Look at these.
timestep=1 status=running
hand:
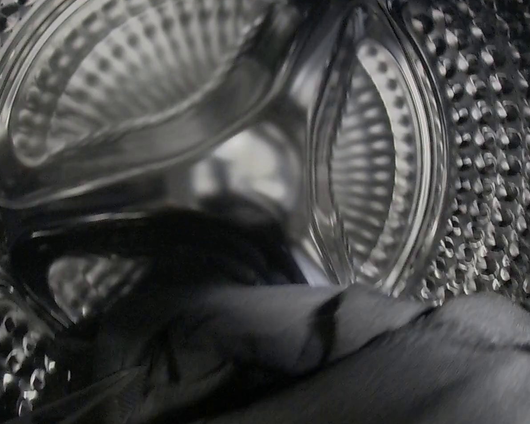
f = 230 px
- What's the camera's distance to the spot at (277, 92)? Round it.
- 0.17 m
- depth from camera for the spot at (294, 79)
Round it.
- 0.17 m
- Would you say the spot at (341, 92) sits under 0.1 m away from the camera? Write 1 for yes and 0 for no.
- 0
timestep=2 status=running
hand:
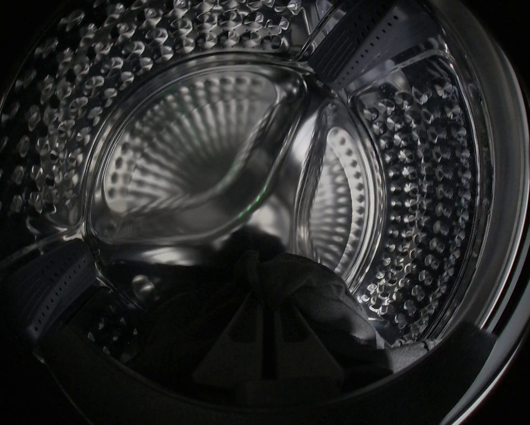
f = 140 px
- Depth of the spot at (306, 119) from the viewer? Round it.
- 0.17 m
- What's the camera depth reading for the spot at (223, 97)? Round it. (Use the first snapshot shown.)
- 0.16 m
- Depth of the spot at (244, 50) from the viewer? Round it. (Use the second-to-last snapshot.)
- 0.17 m
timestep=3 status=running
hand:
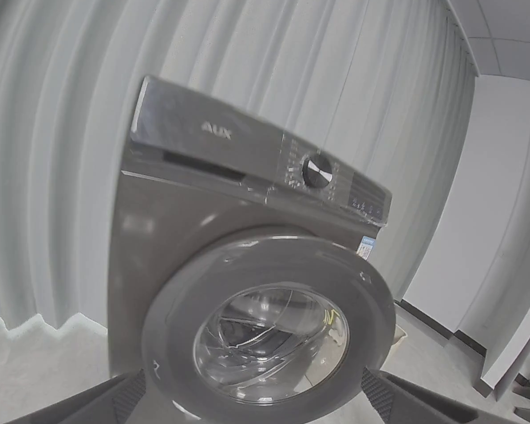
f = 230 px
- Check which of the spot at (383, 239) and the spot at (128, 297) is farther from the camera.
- the spot at (383, 239)
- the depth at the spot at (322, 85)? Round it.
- 1.02 m
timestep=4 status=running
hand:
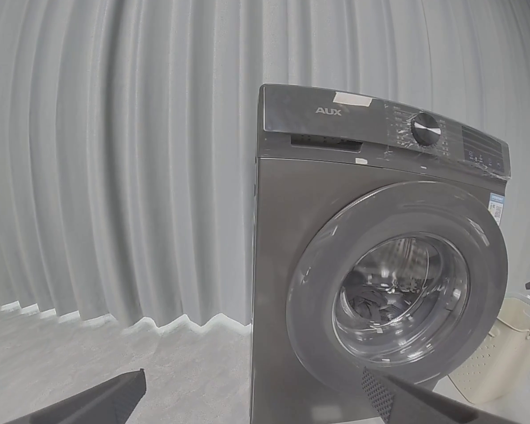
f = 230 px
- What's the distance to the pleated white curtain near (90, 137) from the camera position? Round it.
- 0.78 m
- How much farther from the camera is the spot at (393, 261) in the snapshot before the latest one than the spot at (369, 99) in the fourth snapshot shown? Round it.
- 1.52 m
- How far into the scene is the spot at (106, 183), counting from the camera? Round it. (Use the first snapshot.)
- 0.15 m
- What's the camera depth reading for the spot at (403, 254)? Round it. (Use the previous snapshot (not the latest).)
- 1.97 m
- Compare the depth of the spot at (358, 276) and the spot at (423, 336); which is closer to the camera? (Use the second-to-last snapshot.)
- the spot at (358, 276)
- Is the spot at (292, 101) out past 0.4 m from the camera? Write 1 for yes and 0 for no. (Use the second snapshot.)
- 0
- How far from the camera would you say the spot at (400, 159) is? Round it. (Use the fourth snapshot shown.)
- 0.38 m
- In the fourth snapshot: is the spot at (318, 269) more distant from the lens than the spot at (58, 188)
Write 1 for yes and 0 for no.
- 0
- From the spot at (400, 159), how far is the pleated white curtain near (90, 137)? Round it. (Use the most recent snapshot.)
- 1.04 m
